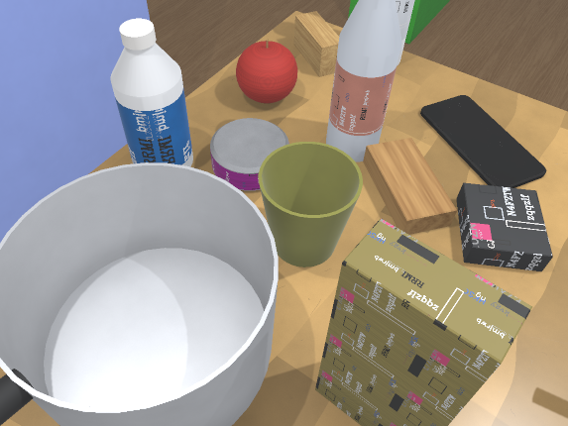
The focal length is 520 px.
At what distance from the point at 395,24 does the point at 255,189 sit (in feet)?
0.695

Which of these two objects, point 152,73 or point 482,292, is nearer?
point 482,292

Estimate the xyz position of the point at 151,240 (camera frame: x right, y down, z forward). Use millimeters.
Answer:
(-126, 26, 493)

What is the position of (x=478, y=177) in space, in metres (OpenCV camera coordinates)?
(0.214, -0.039, 0.584)

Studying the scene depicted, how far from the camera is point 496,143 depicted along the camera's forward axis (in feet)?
1.997

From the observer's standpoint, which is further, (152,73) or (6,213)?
(6,213)

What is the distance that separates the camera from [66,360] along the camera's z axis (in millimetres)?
431

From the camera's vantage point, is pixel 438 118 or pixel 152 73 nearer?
pixel 152 73

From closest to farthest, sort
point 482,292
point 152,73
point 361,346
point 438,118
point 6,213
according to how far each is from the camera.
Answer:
point 482,292 < point 361,346 < point 152,73 < point 438,118 < point 6,213

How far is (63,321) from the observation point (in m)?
0.453

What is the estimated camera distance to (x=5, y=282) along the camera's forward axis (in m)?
0.373

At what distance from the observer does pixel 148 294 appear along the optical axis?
47.2cm

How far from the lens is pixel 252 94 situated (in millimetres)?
622

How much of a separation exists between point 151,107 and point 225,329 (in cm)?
21.5

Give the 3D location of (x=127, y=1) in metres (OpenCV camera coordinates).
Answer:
(-0.287, -0.388, 0.952)

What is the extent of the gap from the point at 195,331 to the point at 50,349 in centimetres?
12.2

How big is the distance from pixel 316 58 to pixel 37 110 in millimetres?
514

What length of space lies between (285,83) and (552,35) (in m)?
1.656

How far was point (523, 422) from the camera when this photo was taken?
41.8 cm

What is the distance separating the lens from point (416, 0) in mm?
1697

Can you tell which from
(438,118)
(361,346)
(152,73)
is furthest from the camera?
(438,118)

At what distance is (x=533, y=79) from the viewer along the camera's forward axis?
5.614 feet

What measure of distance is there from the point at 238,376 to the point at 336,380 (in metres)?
0.082
